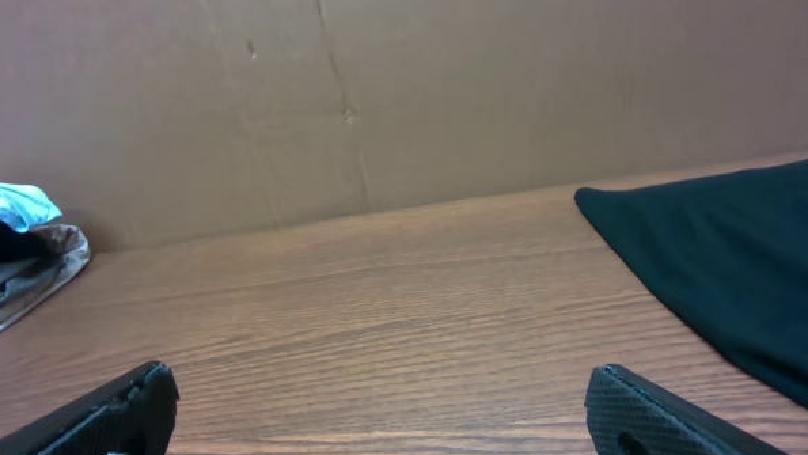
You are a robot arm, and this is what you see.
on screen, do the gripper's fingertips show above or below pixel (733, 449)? Above.
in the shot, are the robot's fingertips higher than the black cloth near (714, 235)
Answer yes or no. No.
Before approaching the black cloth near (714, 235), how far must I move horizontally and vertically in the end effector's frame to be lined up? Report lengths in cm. 31.4 centimetres right and 10.9 centimetres down.
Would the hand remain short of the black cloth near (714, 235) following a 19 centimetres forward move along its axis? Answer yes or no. Yes.
